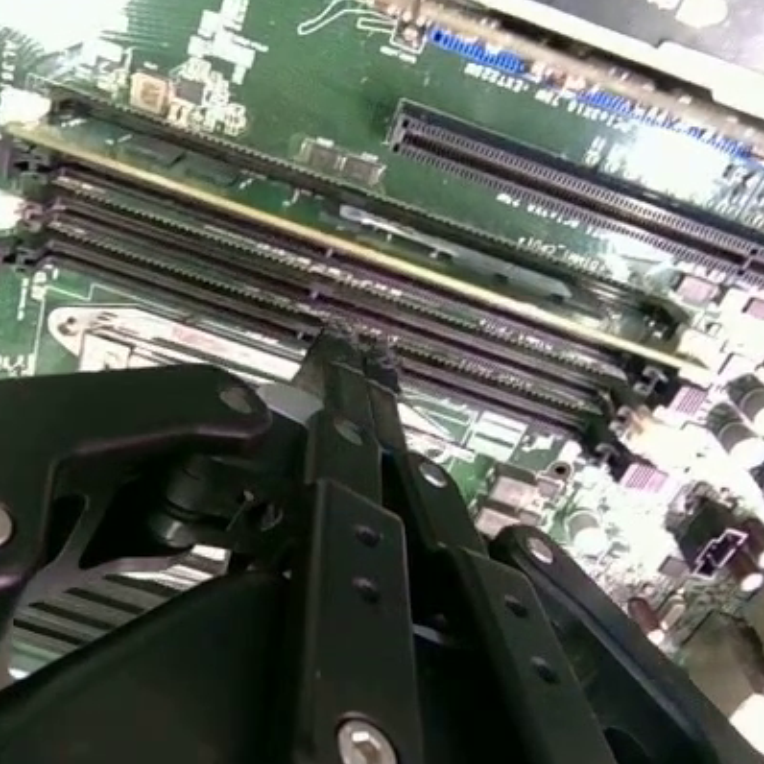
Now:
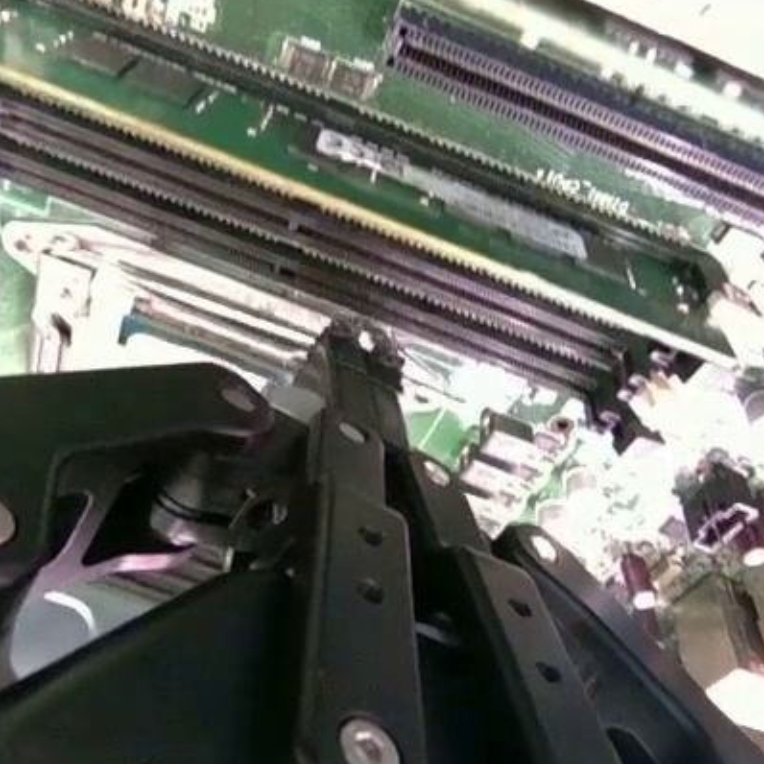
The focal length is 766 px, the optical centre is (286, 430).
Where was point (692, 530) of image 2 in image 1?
[689, 562]
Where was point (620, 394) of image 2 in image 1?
[611, 426]
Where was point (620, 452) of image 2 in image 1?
[618, 479]
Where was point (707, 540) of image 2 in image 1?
[704, 569]
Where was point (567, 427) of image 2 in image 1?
[564, 471]
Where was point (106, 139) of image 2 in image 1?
[150, 227]
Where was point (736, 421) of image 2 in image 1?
[714, 452]
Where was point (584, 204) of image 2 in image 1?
[561, 263]
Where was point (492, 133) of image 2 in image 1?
[479, 207]
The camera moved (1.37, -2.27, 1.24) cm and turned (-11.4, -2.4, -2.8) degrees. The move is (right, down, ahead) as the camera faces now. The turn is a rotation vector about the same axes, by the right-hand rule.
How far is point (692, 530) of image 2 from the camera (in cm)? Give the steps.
Same point in image 1: (689, 562)
Lens distortion: small
Corrected for the turn = (689, 562) rotated by (11.4, 2.4, 2.8) degrees = (720, 430)
Shift in y = 430 - 530 = -100 px
Pixels from centre = 430 - 430 = 0 px
Depth = (focal length * move down - pixels from centre * move ahead) / shift = (766 * (-2.27) - 0 * 1.24) / (-100) = (-1738.82 - 0) / (-100) = -1738.82 / (-100) = 17.4 cm
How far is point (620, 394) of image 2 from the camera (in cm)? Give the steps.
Same point in image 1: (611, 426)
Lens distortion: small
Corrected for the turn = (611, 426) rotated by (11.4, 2.4, 2.8) degrees = (660, 287)
Shift in y = 287 - 394 = -107 px
Pixels from centre = 287 - 430 = -143 px
Depth = (focal length * move down - pixels from centre * move ahead) / shift = (766 * (-2.27) - (-143) * 1.24) / (-107) = (-1738.82 - (-177.32)) / (-107) = -1561.5 / (-107) = 14.6 cm
